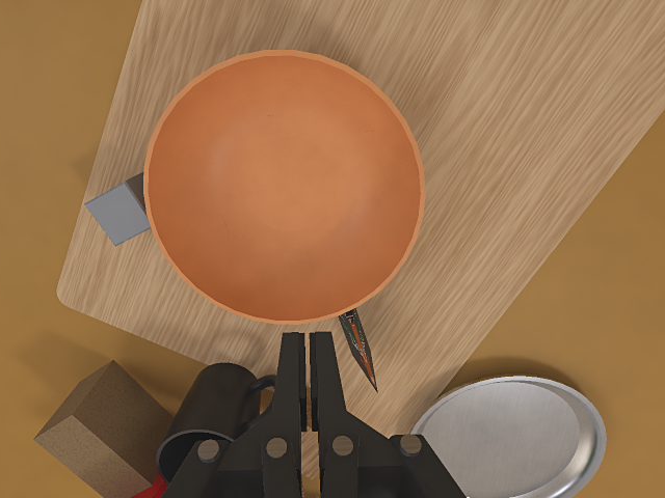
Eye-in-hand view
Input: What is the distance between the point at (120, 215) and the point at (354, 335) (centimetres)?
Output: 18.4
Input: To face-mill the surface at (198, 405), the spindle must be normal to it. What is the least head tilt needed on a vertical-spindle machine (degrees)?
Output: 87
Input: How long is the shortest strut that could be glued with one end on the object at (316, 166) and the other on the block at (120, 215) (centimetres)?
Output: 0.9
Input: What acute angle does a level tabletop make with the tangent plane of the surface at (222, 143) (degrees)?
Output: 31
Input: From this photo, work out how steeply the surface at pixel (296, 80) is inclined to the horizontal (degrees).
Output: 50
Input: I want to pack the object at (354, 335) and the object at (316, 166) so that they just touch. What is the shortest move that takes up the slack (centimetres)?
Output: 1.3
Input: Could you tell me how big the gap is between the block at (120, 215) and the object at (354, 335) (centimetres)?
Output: 14.2
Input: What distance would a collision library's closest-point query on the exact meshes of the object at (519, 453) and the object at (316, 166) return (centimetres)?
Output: 13.8
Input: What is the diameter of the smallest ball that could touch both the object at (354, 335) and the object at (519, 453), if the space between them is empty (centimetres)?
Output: 7.0
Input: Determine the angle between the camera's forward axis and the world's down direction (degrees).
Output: 22
